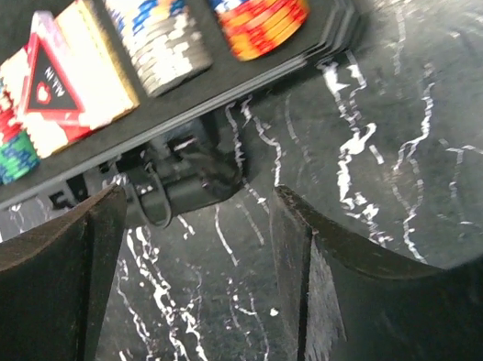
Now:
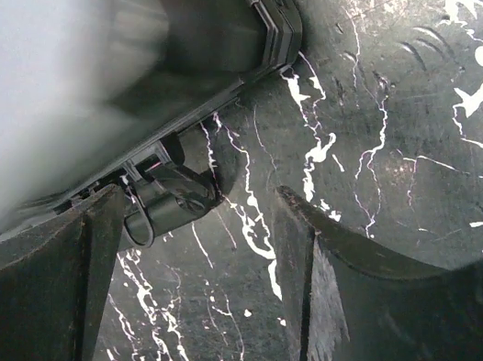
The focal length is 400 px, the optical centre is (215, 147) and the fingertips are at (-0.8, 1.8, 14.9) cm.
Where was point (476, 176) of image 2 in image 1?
out of view
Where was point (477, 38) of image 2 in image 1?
out of view
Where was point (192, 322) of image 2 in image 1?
[213, 323]
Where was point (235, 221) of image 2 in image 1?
[262, 217]
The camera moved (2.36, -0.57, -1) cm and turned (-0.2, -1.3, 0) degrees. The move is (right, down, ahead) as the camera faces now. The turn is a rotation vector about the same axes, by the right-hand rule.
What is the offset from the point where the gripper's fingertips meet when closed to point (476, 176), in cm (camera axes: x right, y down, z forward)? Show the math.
In image 1: out of view, so can't triangulate
Estimated depth ≈ 19.4 cm
Right of the camera = (x - centre x) · depth / focal length = (476 - 215) · 19.4 / 400 = 12.7 cm
Down from the camera = (y - centre y) · depth / focal length = (176 - 147) · 19.4 / 400 = 1.4 cm
Offset = (right, down, depth) - fingertips = (12.7, 1.4, 19.4) - (-0.8, 1.8, 14.9) = (13.5, -0.4, 4.5) cm
If I closed now, would that point be between the fingertips? no
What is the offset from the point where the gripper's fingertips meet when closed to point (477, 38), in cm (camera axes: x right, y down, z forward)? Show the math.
In image 1: out of view, so can't triangulate
Estimated depth ≈ 17.9 cm
Right of the camera ≈ 11.9 cm
Down from the camera ≈ -5.0 cm
Offset = (right, down, depth) - fingertips = (11.9, -5.0, 17.9) - (-0.8, 1.8, 14.9) = (12.7, -6.8, 3.0) cm
If I closed now, would that point be between the fingertips? no
